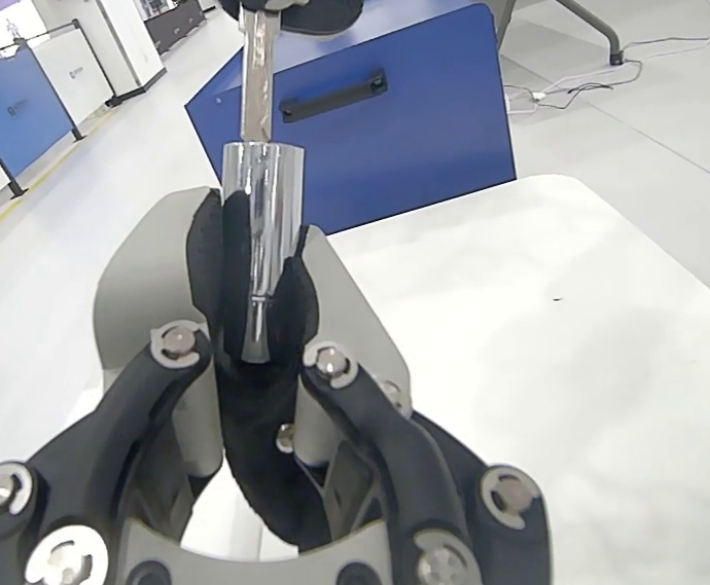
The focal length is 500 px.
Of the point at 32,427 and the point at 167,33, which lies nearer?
the point at 32,427

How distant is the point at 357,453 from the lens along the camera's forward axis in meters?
0.08

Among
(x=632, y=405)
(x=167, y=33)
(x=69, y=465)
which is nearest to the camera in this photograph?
(x=69, y=465)

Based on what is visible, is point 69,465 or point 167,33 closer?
point 69,465

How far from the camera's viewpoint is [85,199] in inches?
122.60

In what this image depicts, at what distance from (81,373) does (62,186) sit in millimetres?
2684

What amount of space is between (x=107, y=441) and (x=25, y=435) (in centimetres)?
170.7

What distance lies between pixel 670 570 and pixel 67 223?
128.13 inches

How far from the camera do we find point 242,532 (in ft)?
1.13

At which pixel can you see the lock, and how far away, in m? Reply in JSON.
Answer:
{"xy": [259, 223], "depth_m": 0.113}

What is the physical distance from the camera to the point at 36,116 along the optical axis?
13.928 feet

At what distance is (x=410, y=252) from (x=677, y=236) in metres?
1.13

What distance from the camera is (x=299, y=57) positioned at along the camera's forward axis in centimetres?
65.7

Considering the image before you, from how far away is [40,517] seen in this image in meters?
0.07

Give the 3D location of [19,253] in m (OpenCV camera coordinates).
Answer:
(-2.039, -0.219, 2.688)

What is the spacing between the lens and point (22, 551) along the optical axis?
0.06 m

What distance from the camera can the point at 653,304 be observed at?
0.45m

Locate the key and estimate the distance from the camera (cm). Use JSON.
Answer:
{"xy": [255, 75], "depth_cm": 11.4}

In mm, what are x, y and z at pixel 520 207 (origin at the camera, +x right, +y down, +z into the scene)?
(191, -101, 609)
